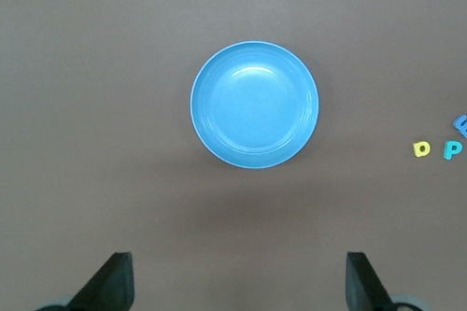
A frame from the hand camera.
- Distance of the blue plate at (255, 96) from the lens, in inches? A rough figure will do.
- 22 in, roughly.
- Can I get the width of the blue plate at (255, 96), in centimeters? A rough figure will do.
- Maybe 20 cm.
